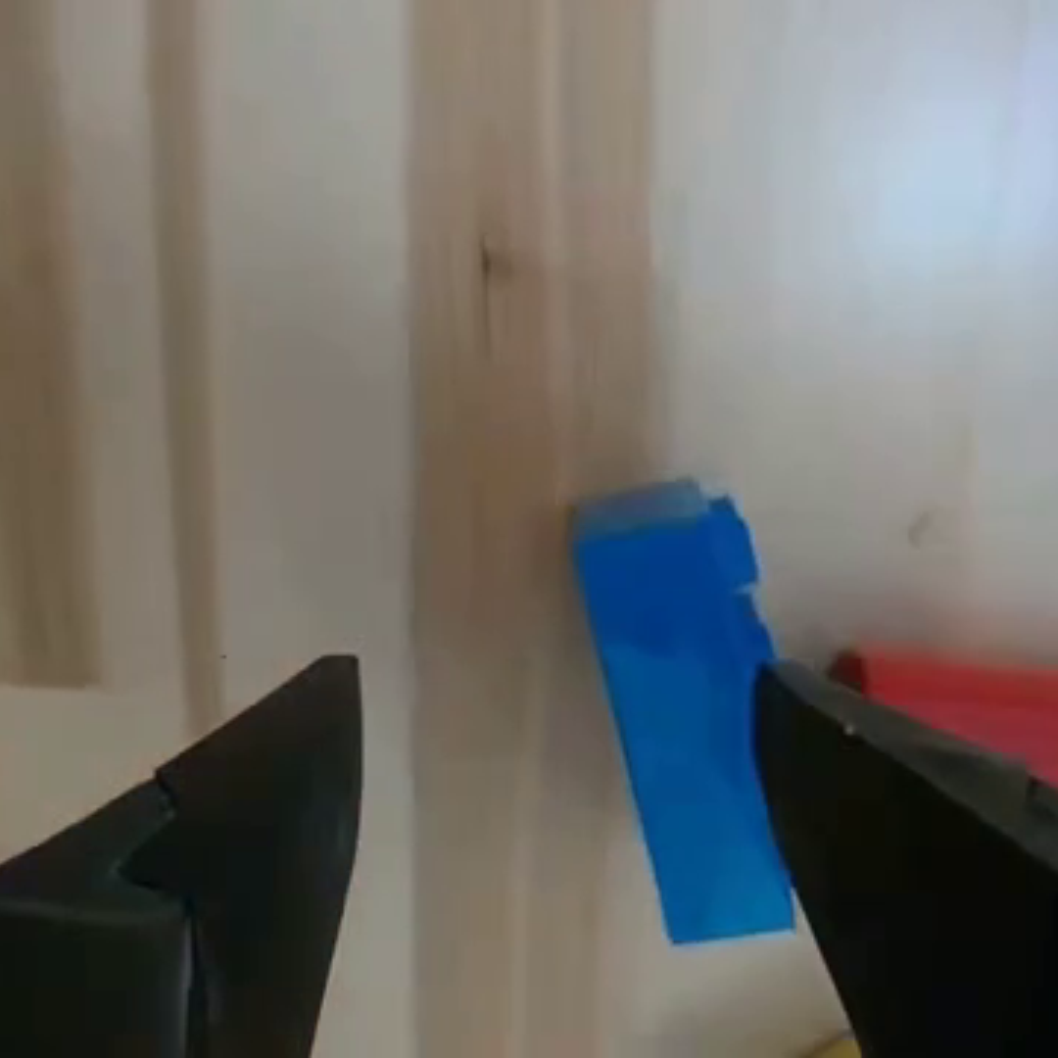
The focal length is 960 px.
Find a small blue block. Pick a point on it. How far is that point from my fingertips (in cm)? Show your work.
Where the fingertips would meet: at (568, 697), depth ≈ 10.9 cm
Small blue block: at (659, 539), depth ≈ 13.4 cm
Ahead = object depth − fingertip depth = 13.4 − 10.9 = 2.5 cm
Right of the fingertips ≈ 1.5 cm
Down from the fingertips ≈ -1.8 cm
Distance = √(ahead² + right² + down²) = √(2.5² + 1.5² + (-1.8)²) = 3.4 cm
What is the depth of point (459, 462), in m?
0.17
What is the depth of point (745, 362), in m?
0.15
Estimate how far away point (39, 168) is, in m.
0.17
